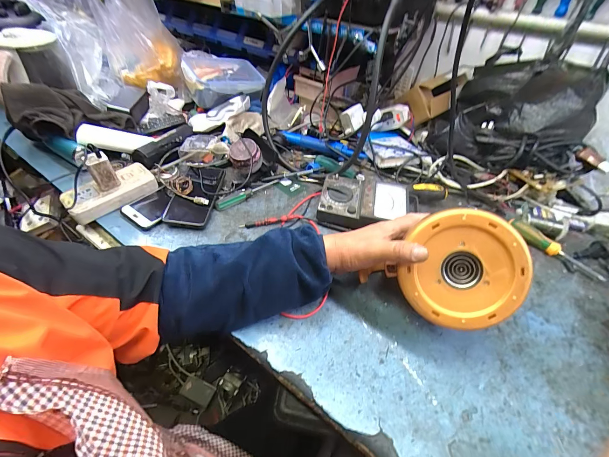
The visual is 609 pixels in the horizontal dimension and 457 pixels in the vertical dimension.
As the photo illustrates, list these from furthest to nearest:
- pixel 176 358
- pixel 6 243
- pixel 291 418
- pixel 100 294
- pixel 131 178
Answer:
1. pixel 176 358
2. pixel 131 178
3. pixel 291 418
4. pixel 100 294
5. pixel 6 243

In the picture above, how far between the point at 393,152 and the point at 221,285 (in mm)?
464

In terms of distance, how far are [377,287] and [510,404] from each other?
0.676 feet

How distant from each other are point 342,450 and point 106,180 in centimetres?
95.4

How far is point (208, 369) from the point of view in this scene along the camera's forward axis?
1061 millimetres

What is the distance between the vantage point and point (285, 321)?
398 millimetres

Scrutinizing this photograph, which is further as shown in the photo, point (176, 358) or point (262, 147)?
point (176, 358)

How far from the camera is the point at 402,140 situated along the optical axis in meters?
0.680

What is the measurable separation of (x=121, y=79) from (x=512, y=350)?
0.967 m

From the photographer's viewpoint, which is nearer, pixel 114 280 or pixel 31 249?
pixel 31 249

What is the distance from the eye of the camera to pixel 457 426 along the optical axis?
322mm

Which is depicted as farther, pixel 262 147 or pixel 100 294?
pixel 262 147

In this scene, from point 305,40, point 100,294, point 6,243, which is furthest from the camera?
point 305,40

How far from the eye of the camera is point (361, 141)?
52.2 cm

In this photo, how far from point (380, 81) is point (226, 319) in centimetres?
62.0

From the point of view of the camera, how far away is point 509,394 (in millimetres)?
349

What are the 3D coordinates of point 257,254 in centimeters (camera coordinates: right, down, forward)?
(-5.9, 3.3, 35.9)

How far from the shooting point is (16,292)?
215 millimetres

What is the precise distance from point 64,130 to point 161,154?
0.186 metres

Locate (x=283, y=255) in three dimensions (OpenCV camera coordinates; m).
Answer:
(-0.026, 0.033, 0.360)

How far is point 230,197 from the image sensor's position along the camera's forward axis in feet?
1.846

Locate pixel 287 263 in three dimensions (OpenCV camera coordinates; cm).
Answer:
(-2.2, 4.3, 35.8)

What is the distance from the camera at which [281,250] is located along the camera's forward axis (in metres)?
0.361
